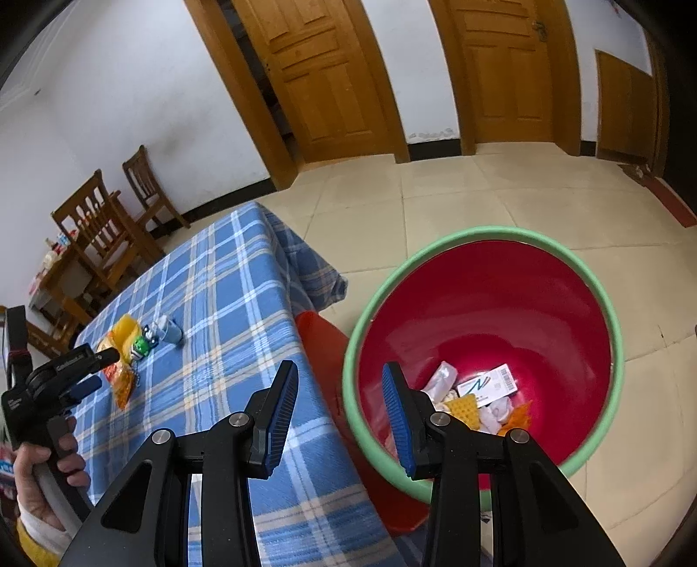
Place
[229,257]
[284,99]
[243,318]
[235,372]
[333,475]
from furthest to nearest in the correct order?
[284,99]
[229,257]
[243,318]
[235,372]
[333,475]

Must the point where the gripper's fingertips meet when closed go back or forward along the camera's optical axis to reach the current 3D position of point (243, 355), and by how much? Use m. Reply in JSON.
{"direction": "forward", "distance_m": 0.079}

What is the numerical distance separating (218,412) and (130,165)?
2575mm

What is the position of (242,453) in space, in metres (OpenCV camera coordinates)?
(-0.029, 0.044, 0.064)

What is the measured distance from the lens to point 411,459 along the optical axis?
0.214ft

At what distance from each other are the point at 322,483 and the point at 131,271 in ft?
6.968

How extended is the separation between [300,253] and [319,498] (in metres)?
0.458

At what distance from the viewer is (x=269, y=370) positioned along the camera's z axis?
0.190 metres

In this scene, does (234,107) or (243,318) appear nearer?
(243,318)

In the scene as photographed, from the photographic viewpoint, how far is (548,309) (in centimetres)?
23.2

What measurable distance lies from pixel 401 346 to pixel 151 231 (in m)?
2.878

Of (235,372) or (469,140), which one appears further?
(469,140)

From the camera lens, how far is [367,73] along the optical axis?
1262 millimetres

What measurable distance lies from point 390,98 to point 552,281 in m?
1.563

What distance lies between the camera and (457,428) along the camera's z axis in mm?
71

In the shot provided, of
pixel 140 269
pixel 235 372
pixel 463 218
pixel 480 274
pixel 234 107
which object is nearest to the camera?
pixel 235 372

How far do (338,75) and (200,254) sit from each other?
1737mm

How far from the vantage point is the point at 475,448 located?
0.202 ft

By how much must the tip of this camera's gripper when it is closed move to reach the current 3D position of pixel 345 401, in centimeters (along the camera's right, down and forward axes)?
(0.1, 4.2, 6.6)

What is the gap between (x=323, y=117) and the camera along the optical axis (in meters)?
1.673

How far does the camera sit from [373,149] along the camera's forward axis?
1.757m

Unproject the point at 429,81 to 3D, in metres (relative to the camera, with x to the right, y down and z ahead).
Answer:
(0.497, -1.247, 1.114)

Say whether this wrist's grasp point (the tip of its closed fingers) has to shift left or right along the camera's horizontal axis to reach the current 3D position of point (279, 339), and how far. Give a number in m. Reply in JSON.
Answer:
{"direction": "left", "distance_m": 0.051}

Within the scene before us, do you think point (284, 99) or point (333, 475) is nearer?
point (333, 475)

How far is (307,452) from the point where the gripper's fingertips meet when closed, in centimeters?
6.1

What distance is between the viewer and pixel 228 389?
0.190 metres

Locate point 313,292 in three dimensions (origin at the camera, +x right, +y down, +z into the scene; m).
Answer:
(-0.061, -0.013, 0.567)
